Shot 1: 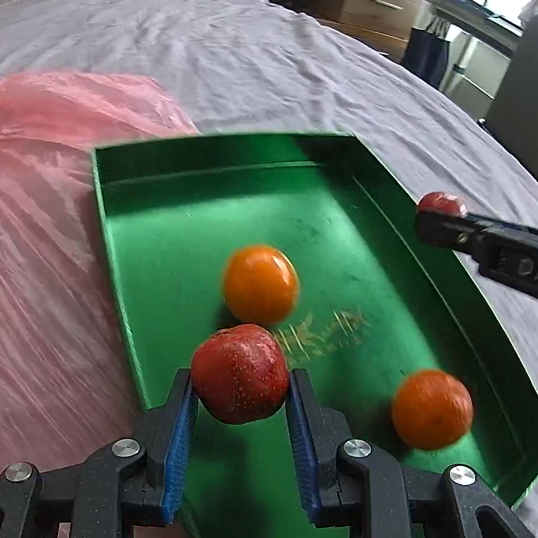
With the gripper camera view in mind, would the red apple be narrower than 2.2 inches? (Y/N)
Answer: Y
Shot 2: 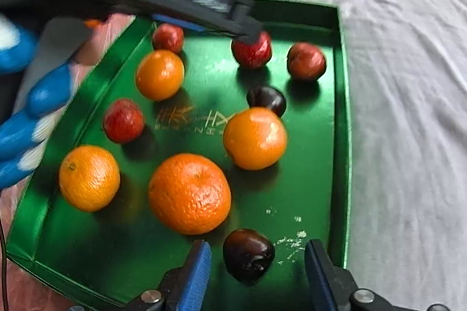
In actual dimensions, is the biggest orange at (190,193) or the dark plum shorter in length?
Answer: The dark plum
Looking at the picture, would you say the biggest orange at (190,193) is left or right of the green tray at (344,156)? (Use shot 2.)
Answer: Left
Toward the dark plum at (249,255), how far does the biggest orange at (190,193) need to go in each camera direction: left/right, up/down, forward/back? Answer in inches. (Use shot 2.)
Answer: Right by 1.1 inches / down by 1.2 inches / back by 0.1 inches
